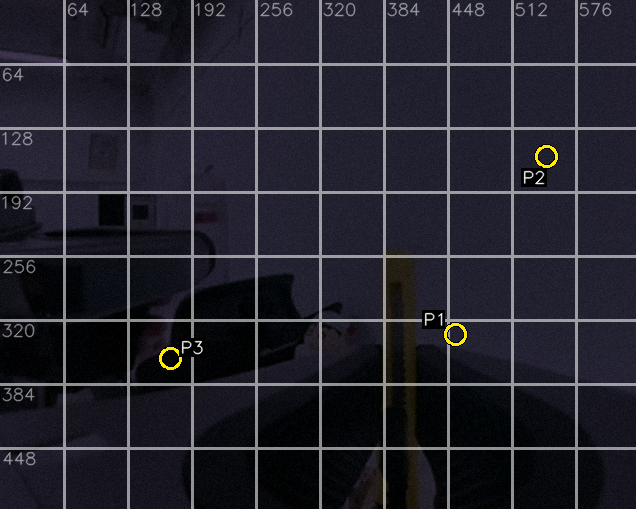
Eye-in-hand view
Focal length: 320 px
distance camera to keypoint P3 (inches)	23
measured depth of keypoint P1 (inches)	25
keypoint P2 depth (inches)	17
